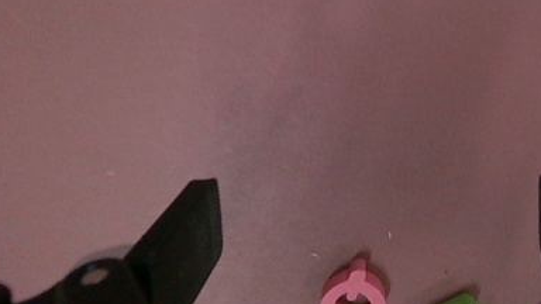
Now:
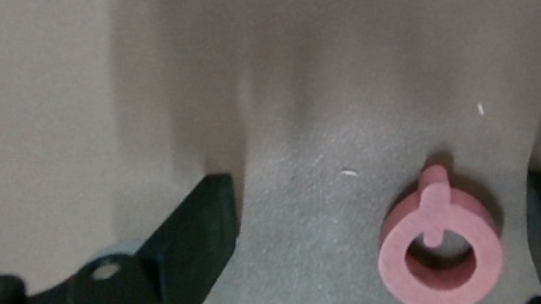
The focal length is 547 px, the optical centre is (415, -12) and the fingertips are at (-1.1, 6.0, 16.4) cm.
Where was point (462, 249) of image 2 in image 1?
[365, 303]
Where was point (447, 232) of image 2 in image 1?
[359, 294]
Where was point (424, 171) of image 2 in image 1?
[354, 260]
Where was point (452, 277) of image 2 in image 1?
out of view
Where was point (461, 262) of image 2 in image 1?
out of view
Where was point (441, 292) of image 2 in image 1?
out of view
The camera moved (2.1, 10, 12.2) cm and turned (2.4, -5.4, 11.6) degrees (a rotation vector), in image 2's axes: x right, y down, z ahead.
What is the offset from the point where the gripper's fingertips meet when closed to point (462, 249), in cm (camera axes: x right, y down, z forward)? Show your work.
In image 1: (365, 303)
Lens distortion: small
Corrected for the turn = (365, 303) rotated by (-2.4, 5.4, -11.6) degrees = (484, 333)
Parallax in y = 333 - 249 = 84 px
Pixels from centre = 333 - (-12) = 345 px
Depth = (focal length · move down - pixels from centre · move ahead) / parallax = (547 · 10 - 345 · 12.2) / 84 = (5470 - 4209) / 84 = 1261 / 84 = 15.0 cm
Right of the camera = (x - centre x) · depth / focal length = (462 - 415) · 15.0 / 547 = 1.3 cm
Down from the camera = (y - centre y) · depth / focal length = (249 - (-12)) · 15.0 / 547 = 7.2 cm
From the fingertips = (right, down, depth) - fingertips = (1.3, 7.2, 15.0) - (-1.1, 6.0, 16.4) = (2.4, 1.2, -1.4) cm
Between the fingers? maybe
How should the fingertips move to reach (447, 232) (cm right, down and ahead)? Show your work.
In image 1: (359, 294)
Lens distortion: small
Corrected for the turn = (359, 294) rotated by (-2.4, 5.4, -11.6) degrees = (476, 325)
Parallax in y = 325 - 232 = 93 px
Pixels from centre = 325 - (-12) = 337 px
Depth = (focal length · move down - pixels from centre · move ahead) / parallax = (547 · 10 - 337 · 12.2) / 93 = (5470 - 4111.4) / 93 = 1358.6 / 93 = 14.6 cm
Right of the camera = (x - centre x) · depth / focal length = (447 - 415) · 14.6 / 547 = 0.9 cm
Down from the camera = (y - centre y) · depth / focal length = (232 - (-12)) · 14.6 / 547 = 6.5 cm
From the fingertips = (right, down, depth) - fingertips = (0.9, 6.5, 14.6) - (-1.1, 6.0, 16.4) = (2.0, 0.5, -1.8) cm
Between the fingers? yes
